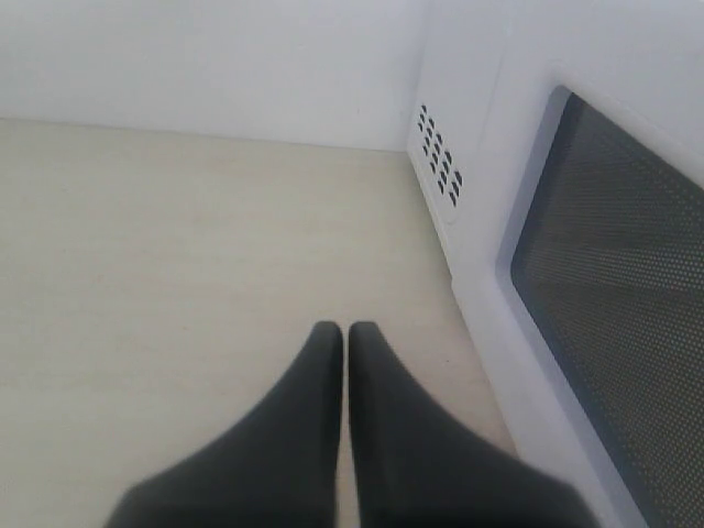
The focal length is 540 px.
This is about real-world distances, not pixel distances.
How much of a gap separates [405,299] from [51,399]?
25.8 centimetres

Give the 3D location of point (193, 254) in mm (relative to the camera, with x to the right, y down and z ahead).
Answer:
(-135, 13, 467)

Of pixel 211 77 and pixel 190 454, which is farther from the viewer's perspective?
pixel 211 77

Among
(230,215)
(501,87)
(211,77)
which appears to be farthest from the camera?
(211,77)

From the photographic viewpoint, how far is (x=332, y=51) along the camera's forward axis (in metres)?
0.607

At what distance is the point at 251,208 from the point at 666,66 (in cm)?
40.0

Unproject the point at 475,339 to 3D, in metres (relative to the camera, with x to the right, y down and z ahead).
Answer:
(0.094, 0.074, 0.405)

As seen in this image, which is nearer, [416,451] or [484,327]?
[416,451]

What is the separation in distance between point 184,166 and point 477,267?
0.356 metres

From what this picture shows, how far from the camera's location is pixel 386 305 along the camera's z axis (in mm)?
438

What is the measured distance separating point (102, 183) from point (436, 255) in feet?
1.117

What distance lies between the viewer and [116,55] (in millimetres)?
599

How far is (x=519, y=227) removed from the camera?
35.9cm

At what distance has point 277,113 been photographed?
0.650 metres

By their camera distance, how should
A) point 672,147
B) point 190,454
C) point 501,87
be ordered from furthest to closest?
point 501,87 → point 190,454 → point 672,147

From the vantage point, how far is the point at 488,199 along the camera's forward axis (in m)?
0.378

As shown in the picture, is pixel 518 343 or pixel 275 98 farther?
pixel 275 98

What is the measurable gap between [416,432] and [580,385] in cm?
24.4

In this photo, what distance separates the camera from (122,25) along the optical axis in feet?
1.907

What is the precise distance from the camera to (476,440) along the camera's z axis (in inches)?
2.66

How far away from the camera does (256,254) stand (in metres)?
0.477

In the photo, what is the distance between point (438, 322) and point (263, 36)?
0.371 m

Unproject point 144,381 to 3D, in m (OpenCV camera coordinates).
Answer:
(-0.131, 0.090, 0.348)
